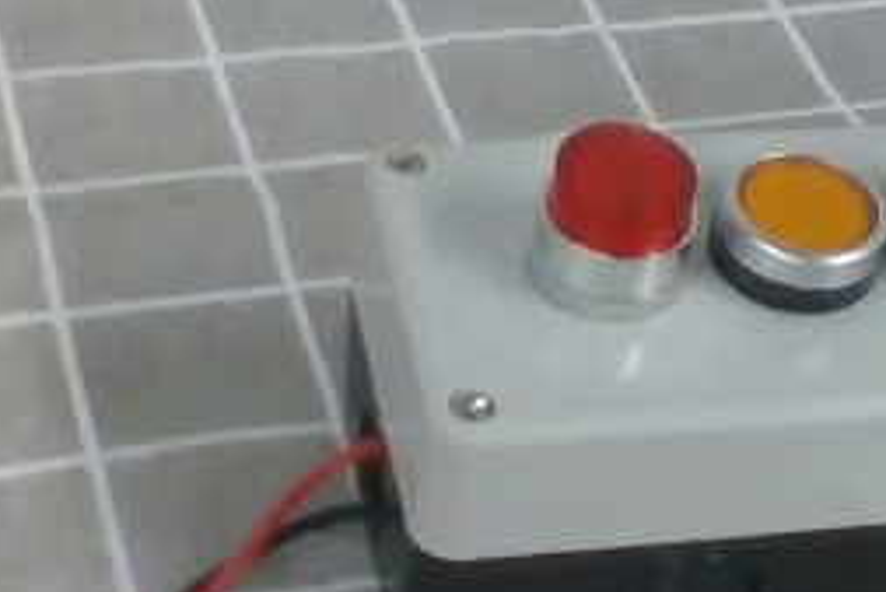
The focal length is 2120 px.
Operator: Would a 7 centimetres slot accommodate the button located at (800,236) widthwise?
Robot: yes
